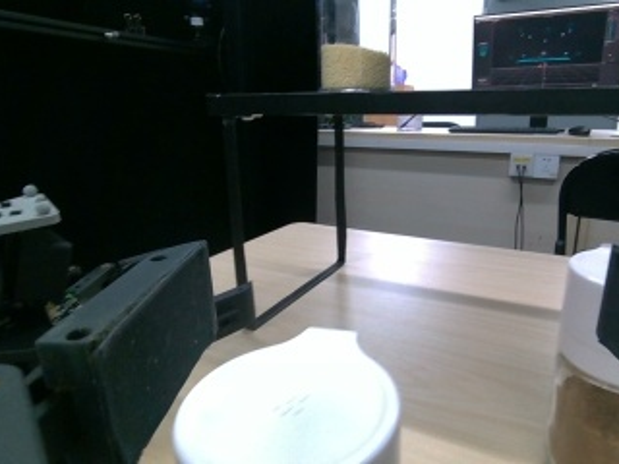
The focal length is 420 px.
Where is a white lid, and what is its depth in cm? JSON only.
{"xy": [296, 403], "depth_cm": 11.2}
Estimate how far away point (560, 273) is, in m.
0.537
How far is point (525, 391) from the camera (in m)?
0.315
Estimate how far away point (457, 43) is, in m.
2.027
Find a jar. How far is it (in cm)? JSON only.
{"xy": [614, 424], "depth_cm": 20.0}
